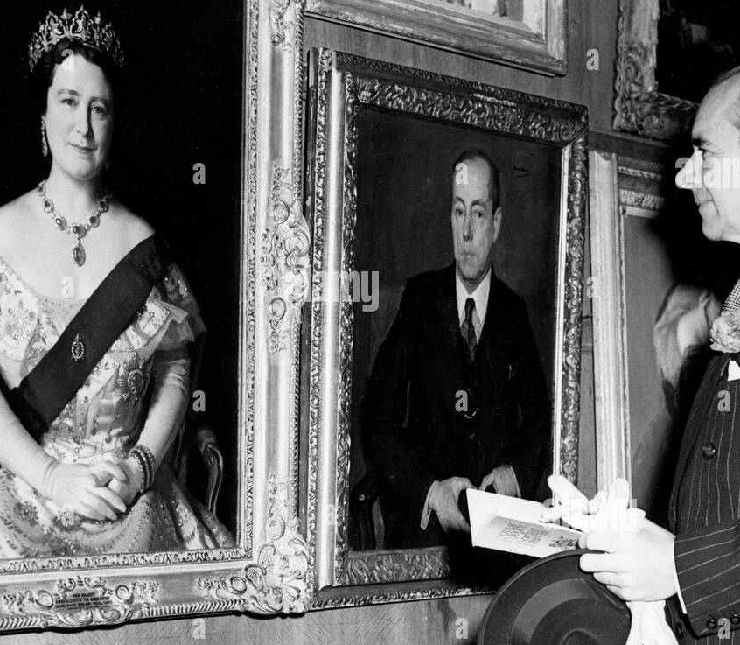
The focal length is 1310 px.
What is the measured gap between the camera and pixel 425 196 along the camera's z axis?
365 cm

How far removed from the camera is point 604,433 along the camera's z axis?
165 inches

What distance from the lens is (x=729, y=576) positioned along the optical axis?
2420 millimetres

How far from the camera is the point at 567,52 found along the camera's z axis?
13.8 feet

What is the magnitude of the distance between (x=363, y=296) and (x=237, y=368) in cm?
45

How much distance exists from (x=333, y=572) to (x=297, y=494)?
0.23 meters

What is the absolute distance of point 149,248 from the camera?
3054mm

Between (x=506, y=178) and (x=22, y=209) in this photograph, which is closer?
(x=22, y=209)

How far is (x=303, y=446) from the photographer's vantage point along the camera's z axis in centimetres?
334

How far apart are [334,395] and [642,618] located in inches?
44.1

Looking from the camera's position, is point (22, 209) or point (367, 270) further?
point (367, 270)

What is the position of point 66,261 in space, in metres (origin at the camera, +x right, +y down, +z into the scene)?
(-0.67, -0.14, 2.89)

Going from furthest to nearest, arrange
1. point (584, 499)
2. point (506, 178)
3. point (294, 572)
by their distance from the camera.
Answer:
point (506, 178), point (294, 572), point (584, 499)

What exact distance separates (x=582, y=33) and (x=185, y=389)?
1.95 meters

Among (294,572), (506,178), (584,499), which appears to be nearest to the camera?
(584,499)

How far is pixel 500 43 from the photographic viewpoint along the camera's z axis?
12.8ft

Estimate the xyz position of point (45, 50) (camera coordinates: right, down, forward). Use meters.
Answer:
(-0.71, -0.60, 2.85)

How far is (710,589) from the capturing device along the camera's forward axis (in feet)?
7.99

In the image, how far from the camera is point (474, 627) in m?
3.82

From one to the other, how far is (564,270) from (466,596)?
1.04 meters

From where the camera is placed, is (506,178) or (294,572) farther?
(506,178)

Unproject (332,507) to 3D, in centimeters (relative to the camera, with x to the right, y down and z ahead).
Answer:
(-10, 47, 336)

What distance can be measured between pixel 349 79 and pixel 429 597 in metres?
1.43
